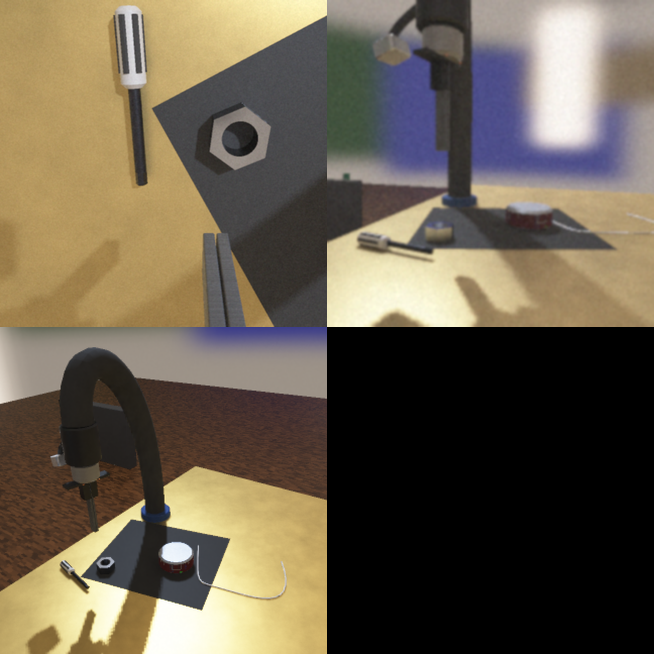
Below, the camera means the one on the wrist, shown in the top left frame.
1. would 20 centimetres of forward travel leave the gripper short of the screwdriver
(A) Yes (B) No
(B)
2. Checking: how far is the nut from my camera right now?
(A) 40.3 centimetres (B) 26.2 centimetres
(B)
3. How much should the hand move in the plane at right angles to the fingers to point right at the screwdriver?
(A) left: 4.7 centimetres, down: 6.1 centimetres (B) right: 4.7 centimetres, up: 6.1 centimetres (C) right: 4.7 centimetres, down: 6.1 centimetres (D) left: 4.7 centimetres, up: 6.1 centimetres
(D)
